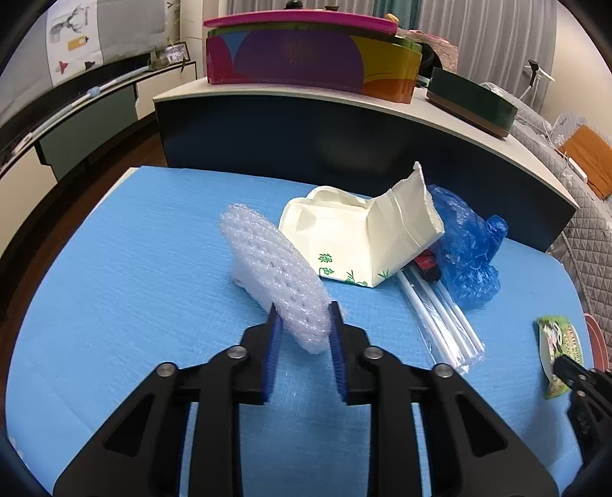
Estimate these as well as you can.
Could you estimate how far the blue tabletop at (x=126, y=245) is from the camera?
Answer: About 17.5 centimetres
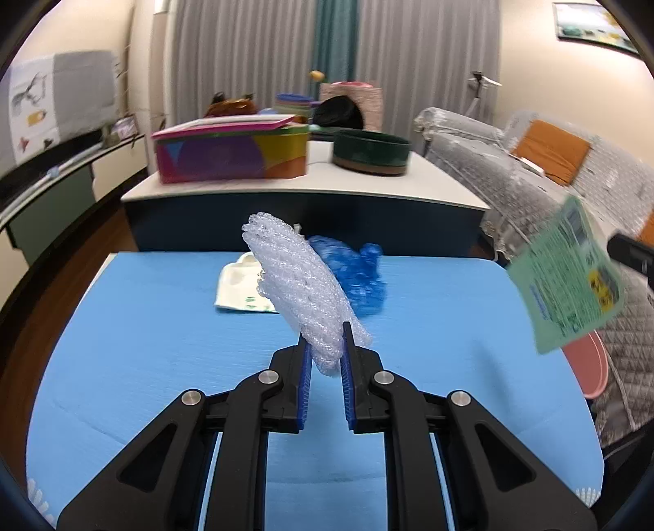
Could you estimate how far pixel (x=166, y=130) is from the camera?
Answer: About 27.5 centimetres
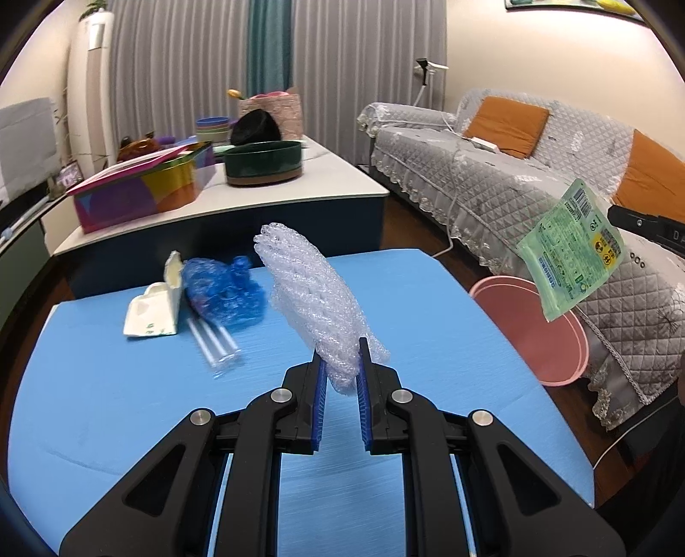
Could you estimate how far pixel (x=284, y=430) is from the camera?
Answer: About 6.5 centimetres
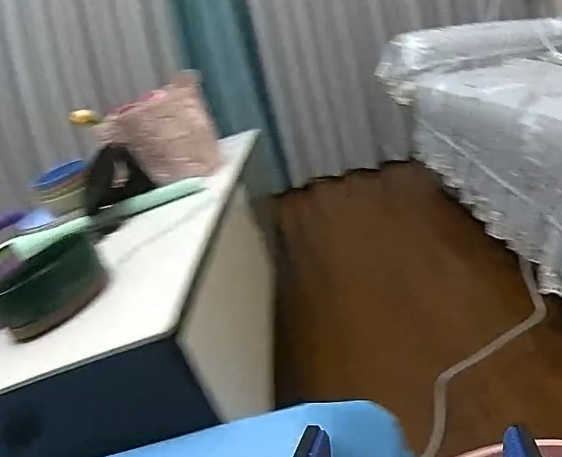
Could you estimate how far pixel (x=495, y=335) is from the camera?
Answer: About 83.0 centimetres
